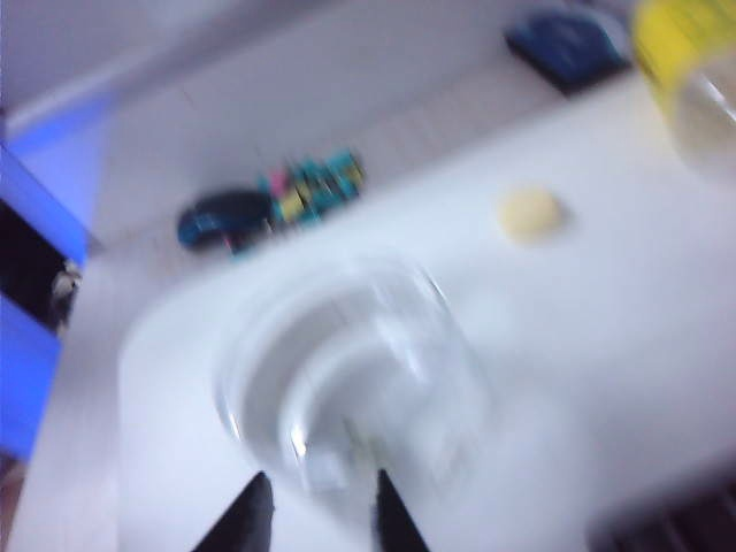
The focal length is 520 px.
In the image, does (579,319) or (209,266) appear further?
(209,266)

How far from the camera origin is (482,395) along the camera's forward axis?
236mm

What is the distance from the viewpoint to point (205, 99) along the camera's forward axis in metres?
0.518

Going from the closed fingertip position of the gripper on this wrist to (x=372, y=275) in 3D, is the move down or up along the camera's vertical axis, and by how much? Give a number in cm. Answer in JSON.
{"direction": "up", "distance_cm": 3.6}

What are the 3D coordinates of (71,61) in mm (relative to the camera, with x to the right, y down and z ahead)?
(-280, -197, 485)

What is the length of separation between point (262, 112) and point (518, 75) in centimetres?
26.1

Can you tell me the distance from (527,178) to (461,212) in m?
0.046

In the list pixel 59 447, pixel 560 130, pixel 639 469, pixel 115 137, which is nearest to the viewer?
pixel 639 469

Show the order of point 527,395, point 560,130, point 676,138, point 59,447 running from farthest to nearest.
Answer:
1. point 59,447
2. point 560,130
3. point 676,138
4. point 527,395

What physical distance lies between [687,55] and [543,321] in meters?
0.153

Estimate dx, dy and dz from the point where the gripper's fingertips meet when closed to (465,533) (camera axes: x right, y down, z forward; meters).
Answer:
(0.044, 0.062, 0.105)

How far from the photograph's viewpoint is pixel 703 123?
27.0 cm

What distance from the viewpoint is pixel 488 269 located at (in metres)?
0.288

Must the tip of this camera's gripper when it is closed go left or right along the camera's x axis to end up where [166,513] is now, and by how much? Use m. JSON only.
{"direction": "left", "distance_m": 0.093}

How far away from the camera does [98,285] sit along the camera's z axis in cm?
54.8

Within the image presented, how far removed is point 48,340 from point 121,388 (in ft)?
1.549

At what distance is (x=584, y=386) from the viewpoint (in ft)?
0.729

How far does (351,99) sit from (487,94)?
0.456ft

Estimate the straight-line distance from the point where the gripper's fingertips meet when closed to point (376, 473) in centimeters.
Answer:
14.3

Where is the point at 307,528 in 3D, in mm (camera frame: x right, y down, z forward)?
(-29, 109, 226)

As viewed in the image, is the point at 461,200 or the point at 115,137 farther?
the point at 115,137

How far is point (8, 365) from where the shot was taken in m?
0.645

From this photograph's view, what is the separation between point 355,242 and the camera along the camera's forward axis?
13.69 inches

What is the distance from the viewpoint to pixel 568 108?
36.2cm

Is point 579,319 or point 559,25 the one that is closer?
point 579,319

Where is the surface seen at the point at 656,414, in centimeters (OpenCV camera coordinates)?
(10.9, 5.5, 20.4)

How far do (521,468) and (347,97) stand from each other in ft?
1.429
